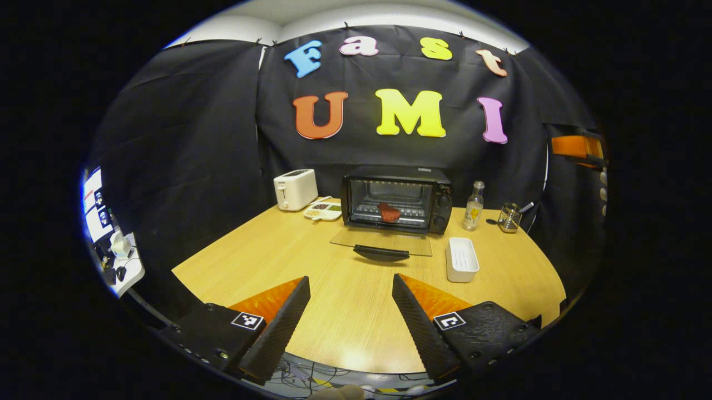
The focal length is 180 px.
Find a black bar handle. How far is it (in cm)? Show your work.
Position in the image: (382, 253)
Opposite edges: (353, 250), (408, 257)
Size in pixels = √((408 − 353)² + (257 − 250)²) = 55 px
Actual size ≈ 13.7 cm
Depth = focal length × actual size / size in pixels = 180 × 13.7 / 55 = 44.8 cm
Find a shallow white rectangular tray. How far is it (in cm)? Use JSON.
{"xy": [463, 260], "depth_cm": 37.6}
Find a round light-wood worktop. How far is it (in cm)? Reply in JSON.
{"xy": [311, 261], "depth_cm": 43.6}
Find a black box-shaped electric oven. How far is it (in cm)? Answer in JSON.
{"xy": [396, 197], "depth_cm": 72.1}
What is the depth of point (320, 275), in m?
0.389
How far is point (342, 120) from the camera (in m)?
0.812
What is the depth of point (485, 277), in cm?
31.8
